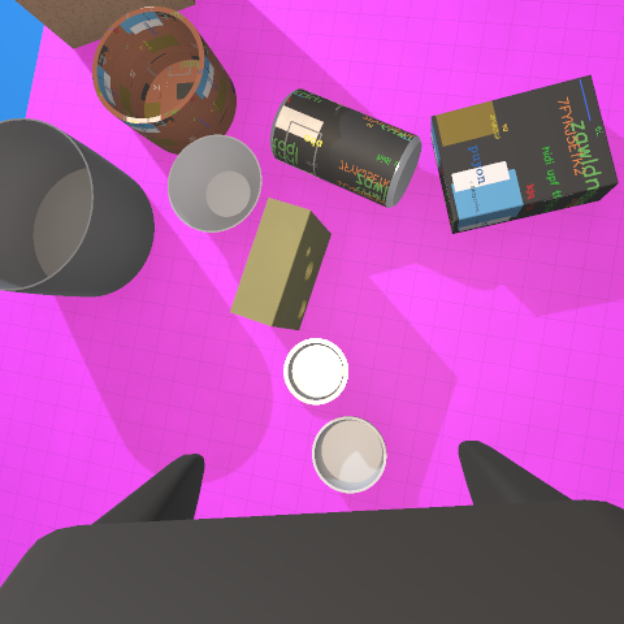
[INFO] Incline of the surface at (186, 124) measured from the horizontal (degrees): 90
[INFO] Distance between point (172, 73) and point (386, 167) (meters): 0.264
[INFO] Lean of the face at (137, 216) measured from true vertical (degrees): 4
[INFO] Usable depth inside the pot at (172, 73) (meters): 0.079
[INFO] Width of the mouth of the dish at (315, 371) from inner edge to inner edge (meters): 0.053
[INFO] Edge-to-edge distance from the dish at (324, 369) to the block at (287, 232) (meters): 0.012
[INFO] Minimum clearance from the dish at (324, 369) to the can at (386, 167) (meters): 0.132
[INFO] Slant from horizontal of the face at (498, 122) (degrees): 0
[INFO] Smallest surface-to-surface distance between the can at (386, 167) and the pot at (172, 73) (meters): 0.065
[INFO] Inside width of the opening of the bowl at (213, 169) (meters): 0.088
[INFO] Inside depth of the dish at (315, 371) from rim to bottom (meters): 0.007
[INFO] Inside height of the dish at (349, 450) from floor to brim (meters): 0.017
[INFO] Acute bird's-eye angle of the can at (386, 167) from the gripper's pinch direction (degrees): 29
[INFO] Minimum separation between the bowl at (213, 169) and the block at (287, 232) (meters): 0.028
